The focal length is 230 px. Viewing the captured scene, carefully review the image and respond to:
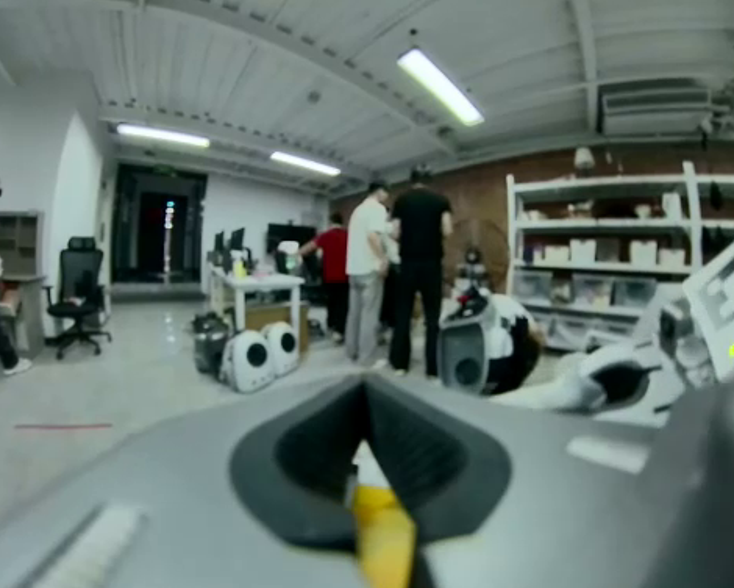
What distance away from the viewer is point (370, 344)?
207.7cm

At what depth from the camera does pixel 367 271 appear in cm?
193.5

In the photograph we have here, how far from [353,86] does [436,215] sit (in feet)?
5.051

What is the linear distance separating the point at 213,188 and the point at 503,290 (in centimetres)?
545.6

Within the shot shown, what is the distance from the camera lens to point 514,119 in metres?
2.259

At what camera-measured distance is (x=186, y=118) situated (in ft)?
7.045

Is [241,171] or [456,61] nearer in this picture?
[456,61]

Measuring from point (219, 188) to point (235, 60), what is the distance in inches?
119.46

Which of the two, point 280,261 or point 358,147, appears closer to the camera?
point 280,261

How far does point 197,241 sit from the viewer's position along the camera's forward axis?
3965mm

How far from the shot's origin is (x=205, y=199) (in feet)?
12.338

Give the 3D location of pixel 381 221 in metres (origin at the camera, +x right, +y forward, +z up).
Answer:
(0.127, 1.887, 0.604)

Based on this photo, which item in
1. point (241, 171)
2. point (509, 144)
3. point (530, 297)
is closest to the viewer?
point (530, 297)

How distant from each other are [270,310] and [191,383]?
85.6 centimetres

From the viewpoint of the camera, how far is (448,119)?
238.1 centimetres

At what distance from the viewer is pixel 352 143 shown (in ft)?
11.005

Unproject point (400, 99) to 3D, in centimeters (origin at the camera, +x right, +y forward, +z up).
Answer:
(41.4, 215.3, 223.7)
